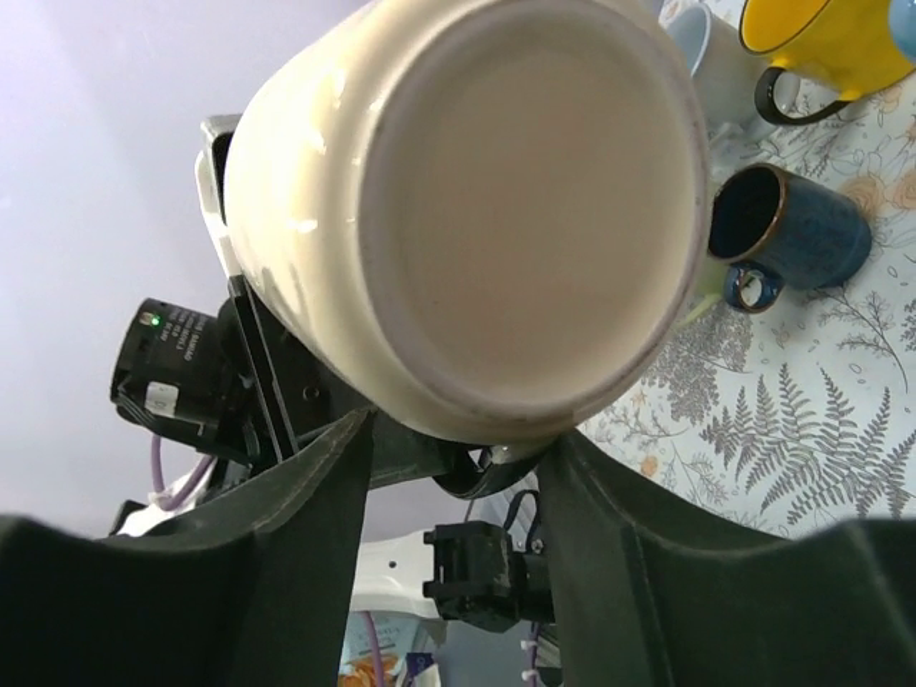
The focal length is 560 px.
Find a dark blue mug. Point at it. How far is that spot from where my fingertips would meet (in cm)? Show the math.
Where the fingertips would meet: at (453, 422), depth: about 14.9 cm
Dark blue mug: at (786, 229), depth: about 31.4 cm
Forward = object depth - fingertip depth = 31.4 - 14.9 = 16.5 cm
Right of the fingertips: about 18.6 cm
Down from the fingertips: about -8.7 cm
Total distance = sqrt(forward^2 + right^2 + down^2) = sqrt(16.5^2 + 18.6^2 + (-8.7)^2) = 26.3 cm
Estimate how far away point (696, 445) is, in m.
0.44
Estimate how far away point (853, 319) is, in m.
0.34
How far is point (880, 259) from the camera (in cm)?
33.2
